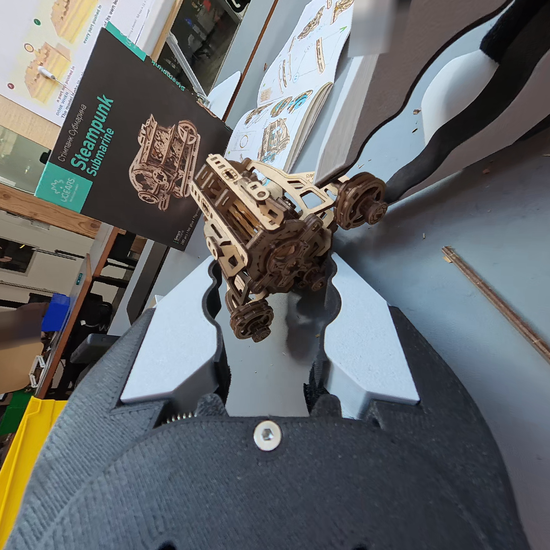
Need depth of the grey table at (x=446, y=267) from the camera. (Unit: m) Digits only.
0.115
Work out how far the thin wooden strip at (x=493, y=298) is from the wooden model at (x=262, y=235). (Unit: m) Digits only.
0.102
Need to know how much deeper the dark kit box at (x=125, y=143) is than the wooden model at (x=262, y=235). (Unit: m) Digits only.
0.166
